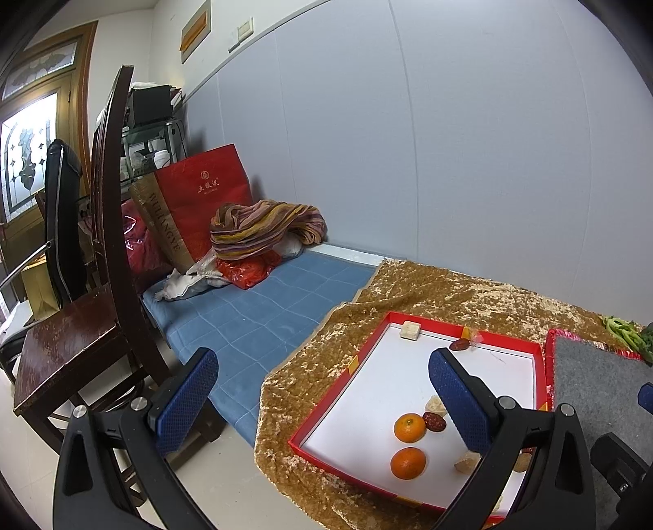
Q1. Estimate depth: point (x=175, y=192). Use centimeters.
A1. Its depth is about 56.7 centimeters.

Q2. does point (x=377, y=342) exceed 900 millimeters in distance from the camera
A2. No

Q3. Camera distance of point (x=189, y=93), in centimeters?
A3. The depth is 88.9 centimeters.

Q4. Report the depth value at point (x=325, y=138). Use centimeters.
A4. 58.5 centimeters, roughly.

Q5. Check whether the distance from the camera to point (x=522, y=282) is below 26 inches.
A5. Yes

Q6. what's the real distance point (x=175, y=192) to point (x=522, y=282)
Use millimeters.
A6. Somewhere around 863 millimeters.

